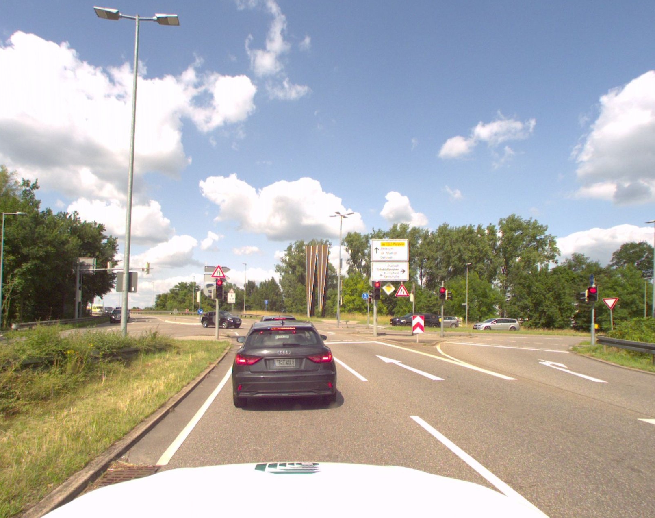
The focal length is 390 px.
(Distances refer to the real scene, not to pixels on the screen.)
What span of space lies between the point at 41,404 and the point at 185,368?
457 cm

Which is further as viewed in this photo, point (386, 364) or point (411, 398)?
point (386, 364)

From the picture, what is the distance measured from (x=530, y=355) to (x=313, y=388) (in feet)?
40.4

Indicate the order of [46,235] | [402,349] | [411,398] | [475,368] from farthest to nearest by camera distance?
[46,235] → [402,349] → [475,368] → [411,398]

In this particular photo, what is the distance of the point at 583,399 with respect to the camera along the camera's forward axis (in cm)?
715

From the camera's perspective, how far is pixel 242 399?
581cm

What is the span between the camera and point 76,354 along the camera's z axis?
6.75 meters

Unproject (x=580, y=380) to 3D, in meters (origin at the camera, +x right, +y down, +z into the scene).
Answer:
(5.72, 2.80, 9.54)

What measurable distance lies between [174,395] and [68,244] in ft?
137

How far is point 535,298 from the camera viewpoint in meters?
81.0

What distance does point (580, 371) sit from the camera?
36.8 feet

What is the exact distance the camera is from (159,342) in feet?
40.9

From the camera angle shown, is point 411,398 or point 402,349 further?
point 402,349

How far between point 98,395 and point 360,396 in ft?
14.6

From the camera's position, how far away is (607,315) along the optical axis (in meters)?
75.0

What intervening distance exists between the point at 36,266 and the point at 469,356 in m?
32.0

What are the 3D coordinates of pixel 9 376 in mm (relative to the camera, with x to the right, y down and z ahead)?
(-4432, 1578, 4828)

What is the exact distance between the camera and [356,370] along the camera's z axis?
33.2 ft

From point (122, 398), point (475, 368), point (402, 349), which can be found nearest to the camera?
point (122, 398)

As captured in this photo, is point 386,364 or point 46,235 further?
point 46,235

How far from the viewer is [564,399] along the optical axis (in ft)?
23.5

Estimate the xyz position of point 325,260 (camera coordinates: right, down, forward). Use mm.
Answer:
(-776, 451, 65134)

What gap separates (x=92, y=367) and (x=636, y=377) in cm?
1291
